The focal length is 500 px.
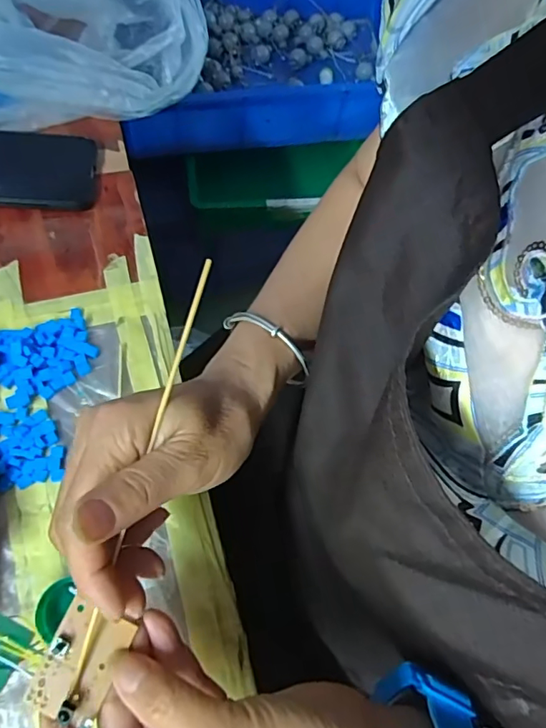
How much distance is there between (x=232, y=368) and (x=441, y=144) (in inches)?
5.58

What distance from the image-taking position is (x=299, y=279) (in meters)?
0.323

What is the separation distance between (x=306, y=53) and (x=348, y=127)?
268 millimetres

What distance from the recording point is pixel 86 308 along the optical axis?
35.9cm

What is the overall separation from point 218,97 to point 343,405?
0.758 metres

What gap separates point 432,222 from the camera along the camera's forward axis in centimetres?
19.7

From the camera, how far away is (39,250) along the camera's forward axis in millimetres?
381

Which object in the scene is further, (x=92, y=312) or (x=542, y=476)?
(x=92, y=312)

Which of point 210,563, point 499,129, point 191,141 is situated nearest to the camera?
point 499,129

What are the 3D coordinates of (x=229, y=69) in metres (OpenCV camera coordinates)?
(-0.093, -0.613, 1.012)

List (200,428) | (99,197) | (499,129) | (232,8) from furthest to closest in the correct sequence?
(232,8) → (99,197) → (200,428) → (499,129)

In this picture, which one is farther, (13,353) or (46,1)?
(46,1)

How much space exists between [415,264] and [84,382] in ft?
0.757

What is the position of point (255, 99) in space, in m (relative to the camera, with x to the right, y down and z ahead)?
(-0.032, -0.450, 0.829)

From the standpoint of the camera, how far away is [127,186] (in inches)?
16.41

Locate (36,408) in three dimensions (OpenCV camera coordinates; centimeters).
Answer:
(-15.5, 2.8, 32.2)

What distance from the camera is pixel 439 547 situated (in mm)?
161

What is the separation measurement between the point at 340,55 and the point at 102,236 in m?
0.950

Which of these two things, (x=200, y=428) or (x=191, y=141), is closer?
(x=200, y=428)

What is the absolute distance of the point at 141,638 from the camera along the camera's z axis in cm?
22.1

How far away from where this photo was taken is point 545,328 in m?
0.188

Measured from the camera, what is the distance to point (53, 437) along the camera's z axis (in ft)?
1.026

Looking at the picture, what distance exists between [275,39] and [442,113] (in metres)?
1.103
